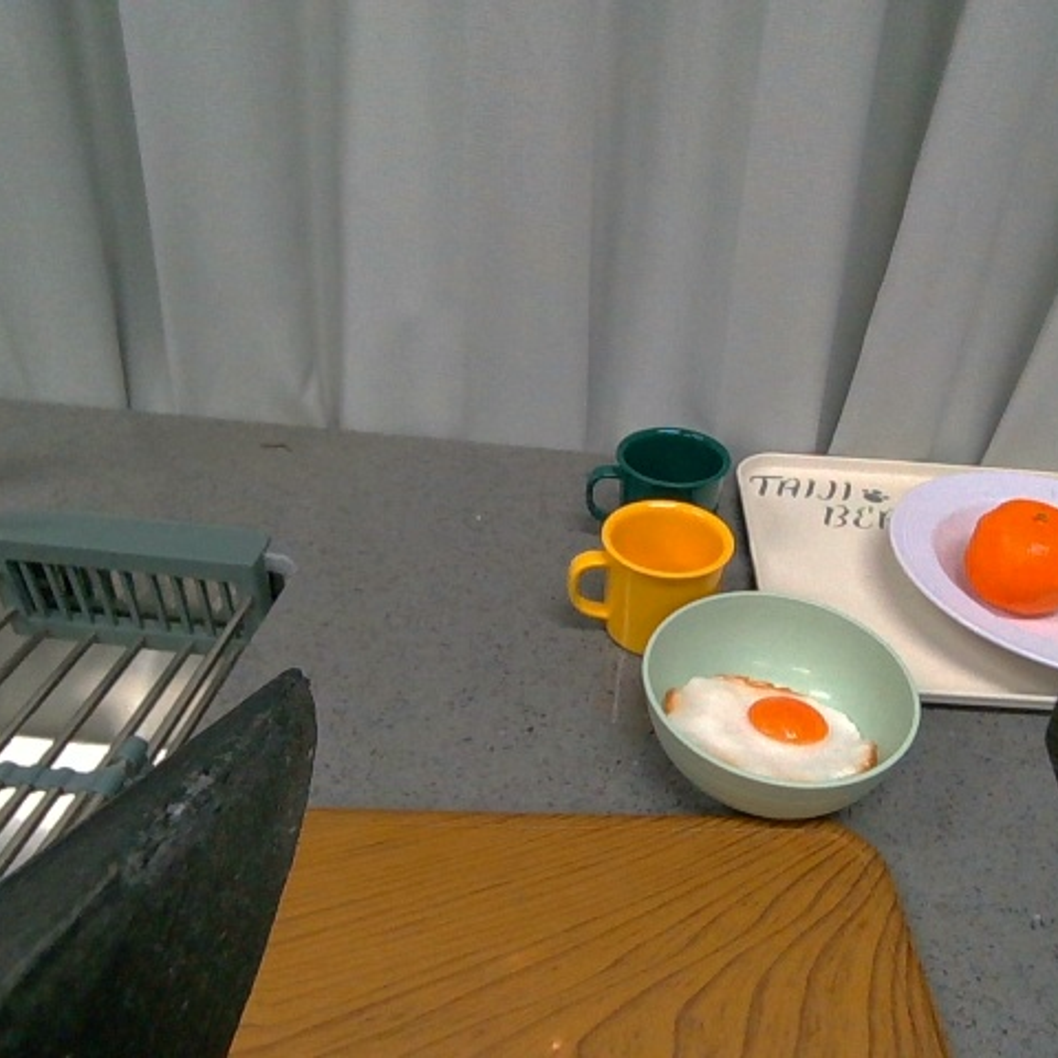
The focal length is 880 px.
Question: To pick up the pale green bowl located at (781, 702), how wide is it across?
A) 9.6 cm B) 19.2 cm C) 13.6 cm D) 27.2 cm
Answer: C

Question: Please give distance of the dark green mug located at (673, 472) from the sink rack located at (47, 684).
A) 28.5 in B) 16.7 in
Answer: B

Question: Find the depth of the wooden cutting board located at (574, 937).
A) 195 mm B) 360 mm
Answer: B

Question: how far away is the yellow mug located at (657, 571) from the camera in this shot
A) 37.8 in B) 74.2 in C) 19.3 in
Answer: C

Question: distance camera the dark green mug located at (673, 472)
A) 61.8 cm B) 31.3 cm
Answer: A

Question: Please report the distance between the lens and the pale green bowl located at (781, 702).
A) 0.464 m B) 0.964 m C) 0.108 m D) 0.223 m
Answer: A

